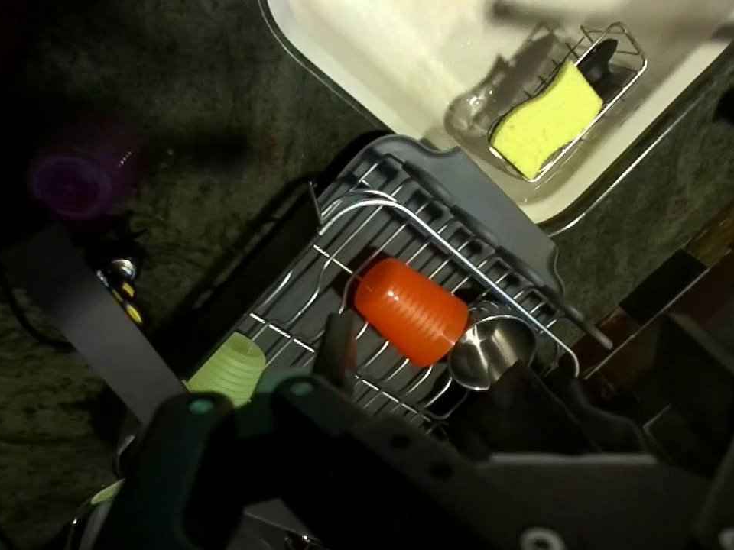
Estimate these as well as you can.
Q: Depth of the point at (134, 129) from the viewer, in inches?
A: 18.7in
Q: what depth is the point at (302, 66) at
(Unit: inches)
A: 18.8in
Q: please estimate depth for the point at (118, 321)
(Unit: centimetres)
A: 32.8cm
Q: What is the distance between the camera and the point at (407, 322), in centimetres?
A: 48.8cm
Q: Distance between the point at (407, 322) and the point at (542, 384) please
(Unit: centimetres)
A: 15.7cm
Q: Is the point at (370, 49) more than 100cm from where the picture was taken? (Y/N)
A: N
